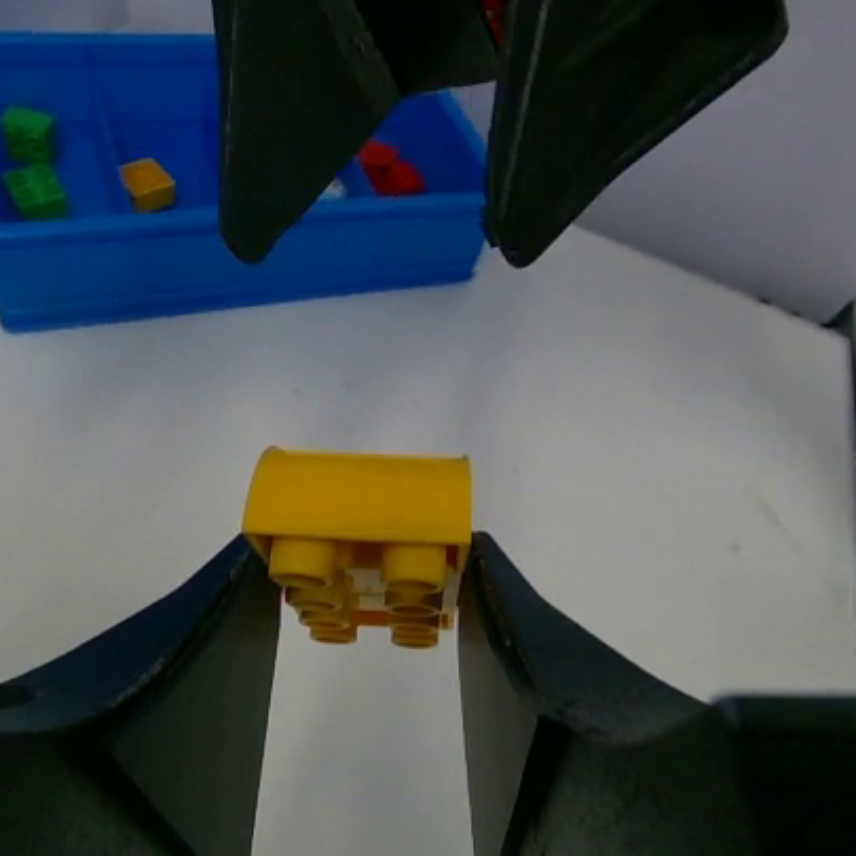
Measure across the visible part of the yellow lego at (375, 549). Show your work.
Actual size ≈ 3.0 cm
Endpoints: (253, 543), (466, 555)
Size in pixels = √((466 - 253)² + (555 - 543)²) = 213 px
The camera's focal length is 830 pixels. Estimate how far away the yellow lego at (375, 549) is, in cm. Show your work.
Distance = focal length × actual size / size in pixels = 830 × 3.0 / 213 = 11.7 cm
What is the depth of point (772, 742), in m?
0.033
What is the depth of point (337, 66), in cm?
21.7
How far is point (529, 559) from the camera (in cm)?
49.8
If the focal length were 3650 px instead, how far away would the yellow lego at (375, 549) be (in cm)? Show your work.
Distance = focal length × actual size / size in pixels = 3650 × 3.0 / 213 = 51.4 cm
